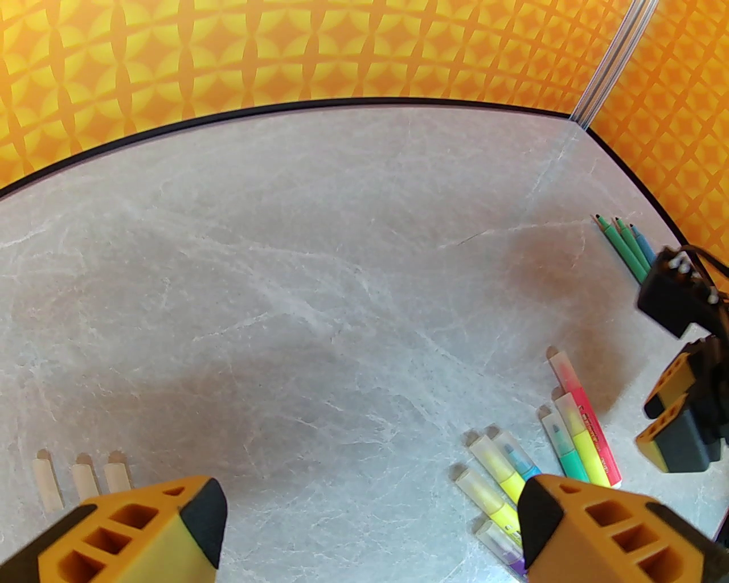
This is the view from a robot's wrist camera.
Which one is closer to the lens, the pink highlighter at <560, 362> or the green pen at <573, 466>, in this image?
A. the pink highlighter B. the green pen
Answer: B
